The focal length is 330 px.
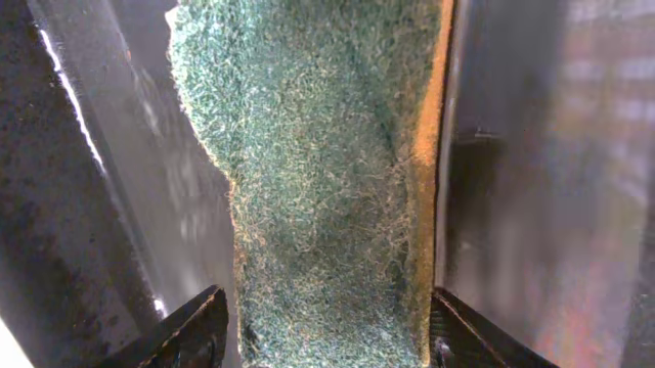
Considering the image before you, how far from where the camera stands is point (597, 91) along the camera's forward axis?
74 mm

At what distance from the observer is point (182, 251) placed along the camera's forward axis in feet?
0.365

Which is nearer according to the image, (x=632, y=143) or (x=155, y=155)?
(x=632, y=143)

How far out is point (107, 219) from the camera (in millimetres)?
106

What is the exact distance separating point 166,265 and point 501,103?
0.114m

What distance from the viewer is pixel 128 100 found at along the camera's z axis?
0.303ft

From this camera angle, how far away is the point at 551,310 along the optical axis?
9.7cm

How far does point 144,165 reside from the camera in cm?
10.0

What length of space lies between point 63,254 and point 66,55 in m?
0.056

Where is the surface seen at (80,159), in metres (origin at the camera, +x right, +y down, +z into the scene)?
(-0.073, -0.007, 0.098)

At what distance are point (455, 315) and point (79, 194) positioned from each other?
0.108 meters

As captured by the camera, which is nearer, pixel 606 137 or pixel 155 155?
pixel 606 137

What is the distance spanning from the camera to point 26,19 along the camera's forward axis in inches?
3.37

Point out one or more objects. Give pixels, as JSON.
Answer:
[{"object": "green sponge", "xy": [328, 153]}]

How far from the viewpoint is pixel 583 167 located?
0.263 ft

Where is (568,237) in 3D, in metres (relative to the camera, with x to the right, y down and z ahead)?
(0.065, 0.015, 0.088)

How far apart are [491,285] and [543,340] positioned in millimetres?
26
